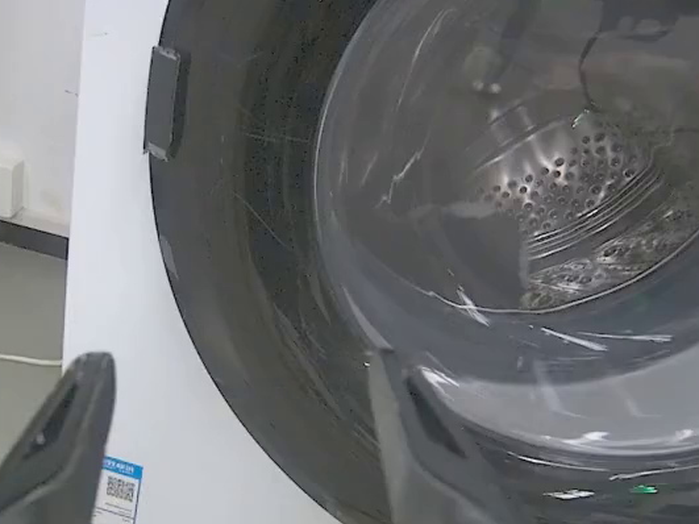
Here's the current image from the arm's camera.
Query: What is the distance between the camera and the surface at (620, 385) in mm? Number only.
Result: 485
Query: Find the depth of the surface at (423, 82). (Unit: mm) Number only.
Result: 423
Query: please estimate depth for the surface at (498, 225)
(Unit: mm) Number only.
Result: 467
